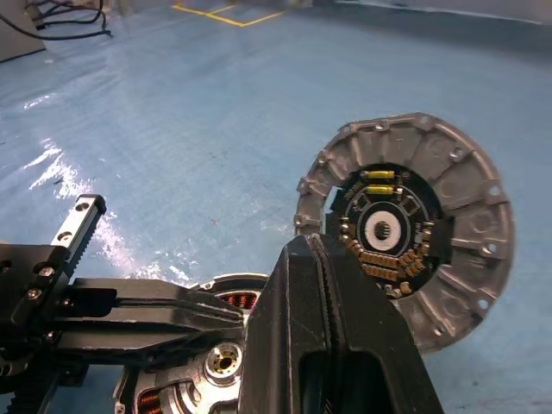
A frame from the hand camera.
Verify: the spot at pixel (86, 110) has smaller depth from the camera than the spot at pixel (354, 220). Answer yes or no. No.
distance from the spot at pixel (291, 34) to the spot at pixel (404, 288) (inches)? 21.2
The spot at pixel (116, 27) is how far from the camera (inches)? 28.3
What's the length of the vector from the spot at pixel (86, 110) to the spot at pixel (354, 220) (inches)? 16.2
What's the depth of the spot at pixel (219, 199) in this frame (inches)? 10.8
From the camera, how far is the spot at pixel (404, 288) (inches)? 4.8
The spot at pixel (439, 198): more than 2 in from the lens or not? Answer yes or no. Yes.
